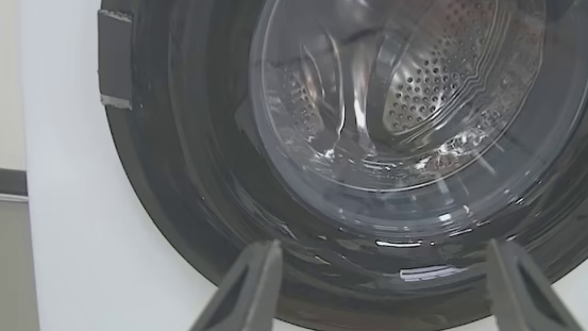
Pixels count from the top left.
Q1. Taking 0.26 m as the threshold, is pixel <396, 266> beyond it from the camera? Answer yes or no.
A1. Yes

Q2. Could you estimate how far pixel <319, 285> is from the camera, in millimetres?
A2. 503 mm

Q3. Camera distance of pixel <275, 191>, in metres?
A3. 0.494 m

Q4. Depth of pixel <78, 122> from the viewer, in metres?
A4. 0.461 m

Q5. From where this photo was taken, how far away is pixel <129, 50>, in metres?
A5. 0.406 m

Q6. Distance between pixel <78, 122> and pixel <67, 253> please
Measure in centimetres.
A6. 12.7 cm

